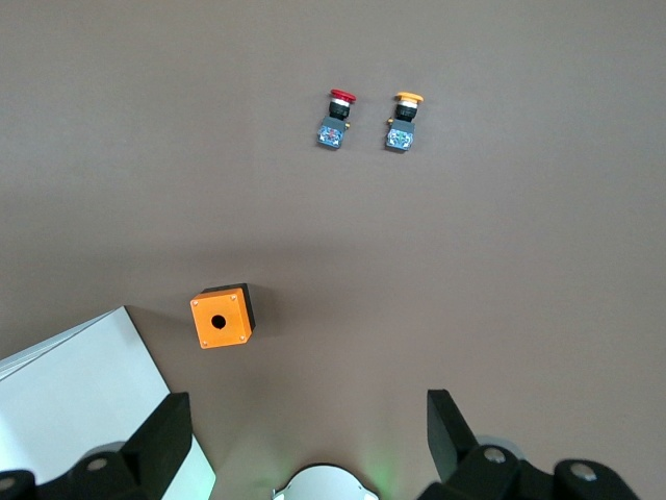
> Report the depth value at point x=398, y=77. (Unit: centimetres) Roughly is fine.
Roughly 58 cm.
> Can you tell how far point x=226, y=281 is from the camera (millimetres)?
648 mm.
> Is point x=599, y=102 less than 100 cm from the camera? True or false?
True.
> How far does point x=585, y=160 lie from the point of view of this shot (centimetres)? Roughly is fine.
I'd estimate 59 cm.
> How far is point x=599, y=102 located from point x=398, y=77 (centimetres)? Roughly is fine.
The distance is about 29 cm.
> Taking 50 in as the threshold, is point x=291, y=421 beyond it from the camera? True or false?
False.
